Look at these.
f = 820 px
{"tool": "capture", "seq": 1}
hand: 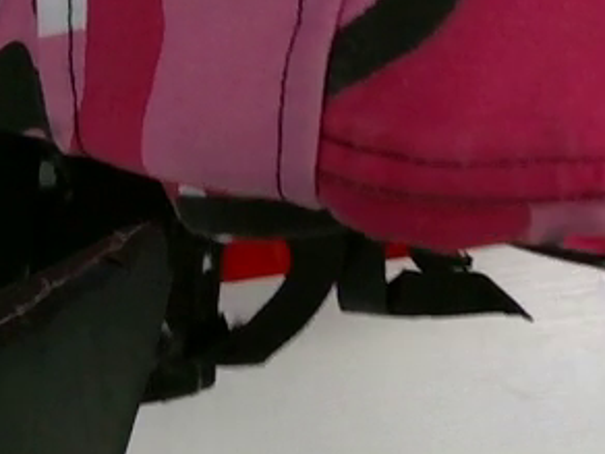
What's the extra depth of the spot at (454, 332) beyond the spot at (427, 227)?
approximately 19.4 centimeters
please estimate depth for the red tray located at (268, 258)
approximately 27.1 centimeters
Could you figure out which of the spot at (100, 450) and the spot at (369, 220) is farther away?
the spot at (369, 220)
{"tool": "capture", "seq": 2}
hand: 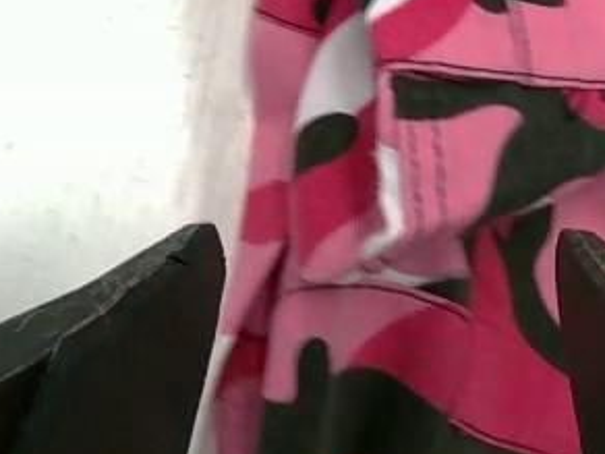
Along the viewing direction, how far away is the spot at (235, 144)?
approximately 23.4 centimeters
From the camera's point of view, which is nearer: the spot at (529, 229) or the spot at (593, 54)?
the spot at (593, 54)
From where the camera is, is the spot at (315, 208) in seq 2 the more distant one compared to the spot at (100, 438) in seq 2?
yes
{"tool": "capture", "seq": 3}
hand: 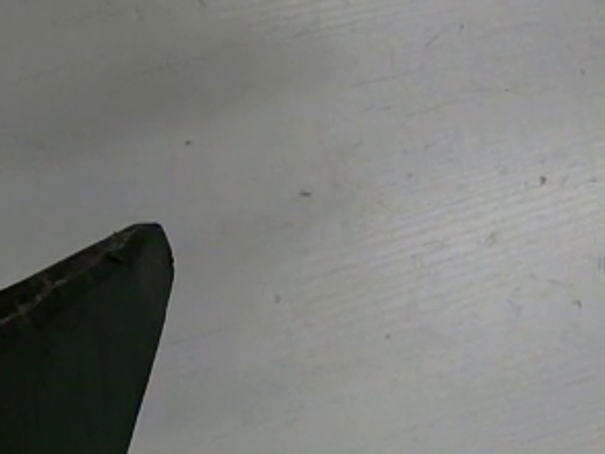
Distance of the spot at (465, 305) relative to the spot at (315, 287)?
approximately 6.1 centimeters
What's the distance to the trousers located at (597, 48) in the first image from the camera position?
approximately 13.8 centimeters
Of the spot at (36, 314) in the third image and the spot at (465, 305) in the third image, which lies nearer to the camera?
the spot at (36, 314) in the third image
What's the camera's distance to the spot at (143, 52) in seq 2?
approximately 22.7 centimeters
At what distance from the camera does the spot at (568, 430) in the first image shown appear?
approximately 34.6 centimeters
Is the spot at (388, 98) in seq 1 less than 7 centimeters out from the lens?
no
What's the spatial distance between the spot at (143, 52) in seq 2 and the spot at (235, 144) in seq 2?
approximately 3.5 centimeters
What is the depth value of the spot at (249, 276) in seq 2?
approximately 22.6 centimeters
